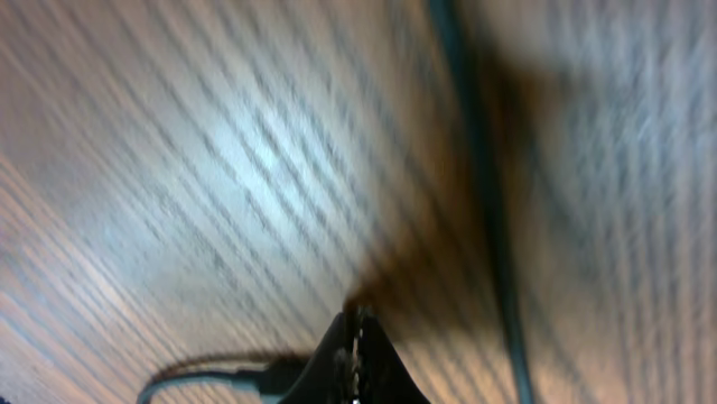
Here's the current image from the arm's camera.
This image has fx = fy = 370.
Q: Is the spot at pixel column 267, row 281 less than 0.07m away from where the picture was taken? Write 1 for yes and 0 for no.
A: 0
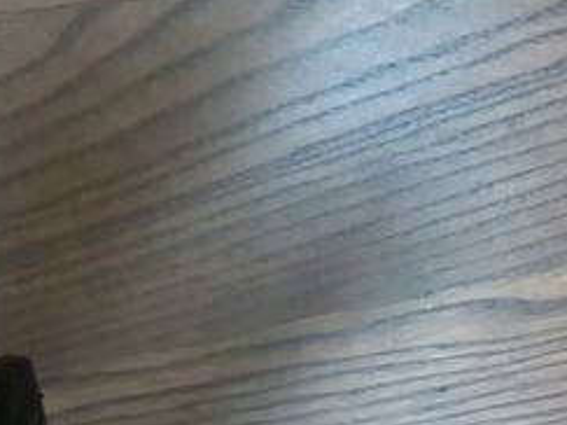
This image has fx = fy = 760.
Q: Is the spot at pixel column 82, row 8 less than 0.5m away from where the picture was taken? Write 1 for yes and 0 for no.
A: 1
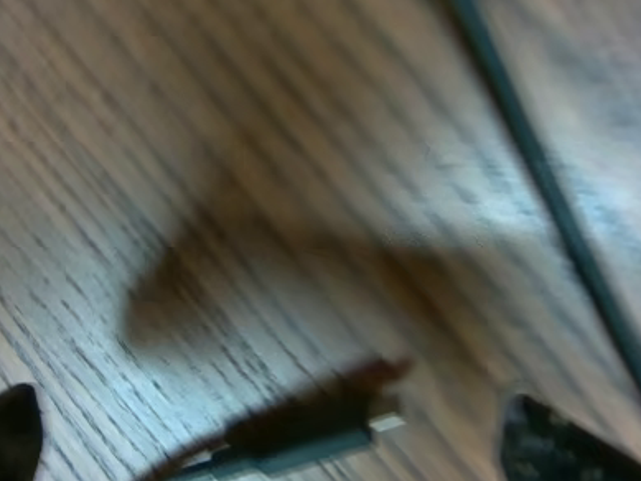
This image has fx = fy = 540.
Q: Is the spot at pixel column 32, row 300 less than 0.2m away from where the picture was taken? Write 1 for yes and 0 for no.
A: 1
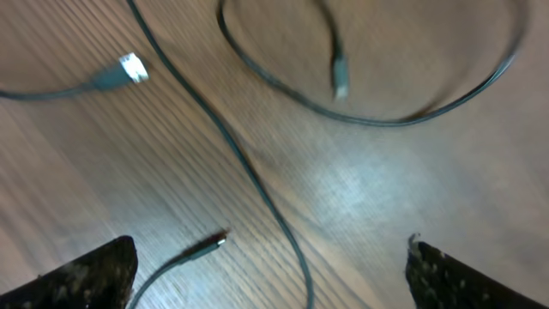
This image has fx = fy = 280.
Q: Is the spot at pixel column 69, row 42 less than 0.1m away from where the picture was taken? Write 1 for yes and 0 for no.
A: 0
